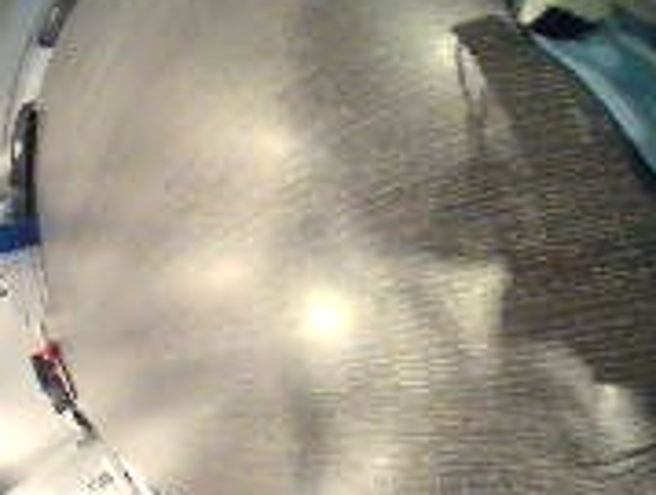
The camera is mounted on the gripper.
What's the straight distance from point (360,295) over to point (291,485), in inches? About 4.9 in.
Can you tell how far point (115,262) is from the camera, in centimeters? About 19.5 cm.
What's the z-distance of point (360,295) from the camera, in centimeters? About 9.1 cm.
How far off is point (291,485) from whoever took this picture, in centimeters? About 11.5 cm.
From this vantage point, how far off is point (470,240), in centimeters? About 7.4 cm.
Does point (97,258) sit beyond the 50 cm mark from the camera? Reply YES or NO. NO.
